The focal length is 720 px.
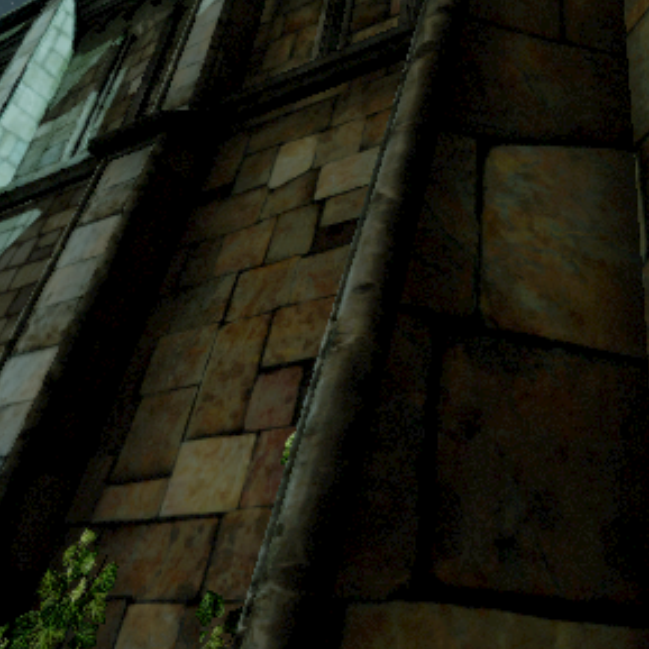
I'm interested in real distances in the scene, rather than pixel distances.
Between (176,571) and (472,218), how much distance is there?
3.21 m

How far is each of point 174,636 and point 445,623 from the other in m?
3.07

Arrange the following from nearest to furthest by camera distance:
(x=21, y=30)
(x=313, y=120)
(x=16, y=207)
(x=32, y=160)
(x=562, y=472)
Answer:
(x=562, y=472) → (x=313, y=120) → (x=16, y=207) → (x=32, y=160) → (x=21, y=30)

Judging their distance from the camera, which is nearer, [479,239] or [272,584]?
[272,584]

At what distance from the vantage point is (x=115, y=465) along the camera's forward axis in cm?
507

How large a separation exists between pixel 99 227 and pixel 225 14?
2760 millimetres

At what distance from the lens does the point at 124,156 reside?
634cm

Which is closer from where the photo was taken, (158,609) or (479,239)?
(479,239)

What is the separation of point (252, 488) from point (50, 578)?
1.00 metres

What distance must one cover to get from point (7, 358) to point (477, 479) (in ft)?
15.8

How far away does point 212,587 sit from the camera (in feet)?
13.4

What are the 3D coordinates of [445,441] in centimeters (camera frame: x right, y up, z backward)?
(24, -22, -143)

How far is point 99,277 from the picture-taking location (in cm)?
540

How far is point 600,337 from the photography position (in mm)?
1585

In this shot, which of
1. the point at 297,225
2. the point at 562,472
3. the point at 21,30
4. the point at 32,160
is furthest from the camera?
the point at 21,30

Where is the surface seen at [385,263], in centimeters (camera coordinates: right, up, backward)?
(13, 13, -144)

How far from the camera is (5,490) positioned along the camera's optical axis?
4702 mm

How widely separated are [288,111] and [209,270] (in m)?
1.71

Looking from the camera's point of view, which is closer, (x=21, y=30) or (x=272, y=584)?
(x=272, y=584)

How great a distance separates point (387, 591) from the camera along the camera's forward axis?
130 cm

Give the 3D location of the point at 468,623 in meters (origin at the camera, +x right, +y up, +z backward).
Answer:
(0.26, -0.49, -1.30)

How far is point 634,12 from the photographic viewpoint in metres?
2.06

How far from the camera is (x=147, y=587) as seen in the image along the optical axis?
14.3 ft
